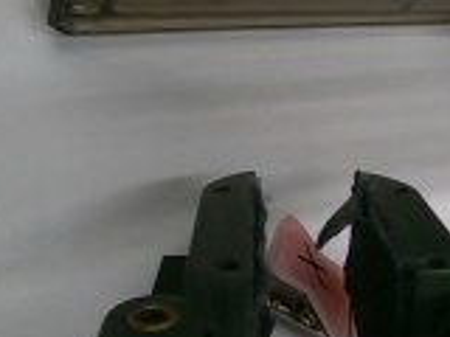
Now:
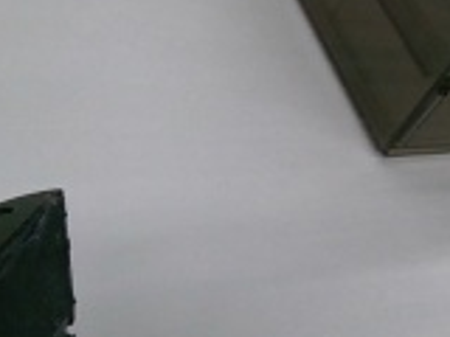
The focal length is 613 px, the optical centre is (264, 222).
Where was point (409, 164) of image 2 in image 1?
[124, 49]
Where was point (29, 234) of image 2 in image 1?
on the gripper
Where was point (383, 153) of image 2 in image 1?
[58, 26]
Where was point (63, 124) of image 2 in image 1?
out of view
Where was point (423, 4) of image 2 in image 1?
out of view
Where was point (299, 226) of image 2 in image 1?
out of view
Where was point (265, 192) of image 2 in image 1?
out of view
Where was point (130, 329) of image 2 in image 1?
out of view
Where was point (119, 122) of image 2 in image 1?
out of view
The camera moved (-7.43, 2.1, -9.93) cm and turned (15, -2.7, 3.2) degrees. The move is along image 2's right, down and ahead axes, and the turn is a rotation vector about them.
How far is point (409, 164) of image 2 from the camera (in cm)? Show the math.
In image 1: (124, 49)
Lens distortion: small
Corrected for the turn = (124, 49) rotated by (-15, 2.7, -3.2) degrees = (154, 221)
Shift in x = 154 - 409 = -255 px
Pixels from centre = 154 - 264 = -110 px
Depth = (focal length * move right - pixels from centre * move ahead) / shift = (613 * (-7.43) - (-110) * (-9.93)) / (-255) = (-4554.59 - 1092.3) / (-255) = -5646.89 / (-255) = 22.1 cm
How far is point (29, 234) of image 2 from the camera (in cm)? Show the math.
In image 1: it moves with the camera, so can't triangulate
Depth by eye ≈ 8.6 cm
